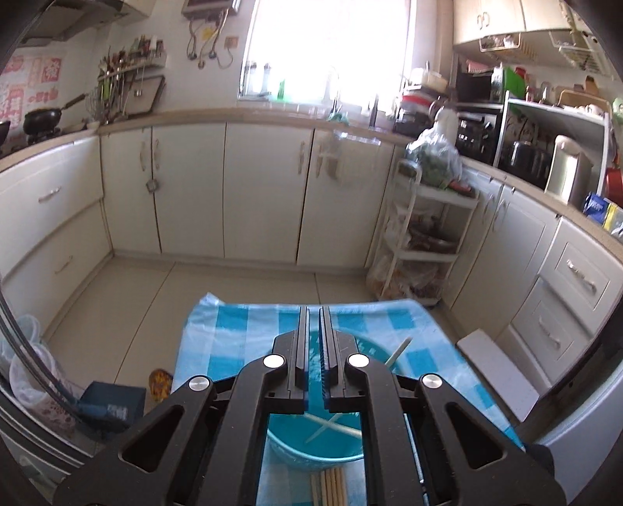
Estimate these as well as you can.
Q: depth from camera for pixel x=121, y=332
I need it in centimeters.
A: Maybe 73.1 cm.
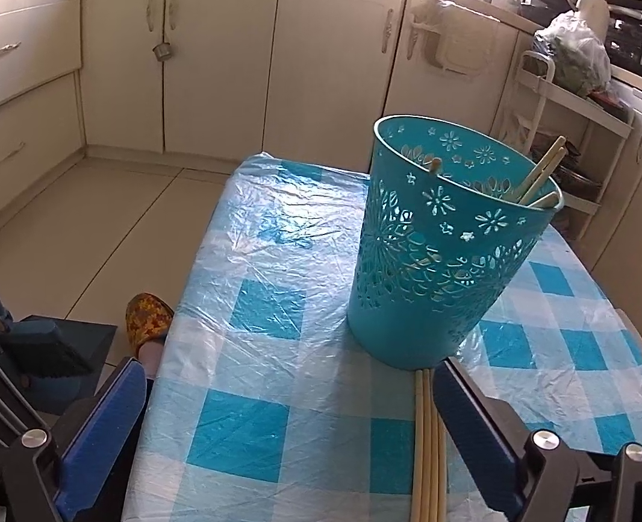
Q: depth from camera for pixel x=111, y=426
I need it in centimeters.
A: Maybe 8.0 cm.
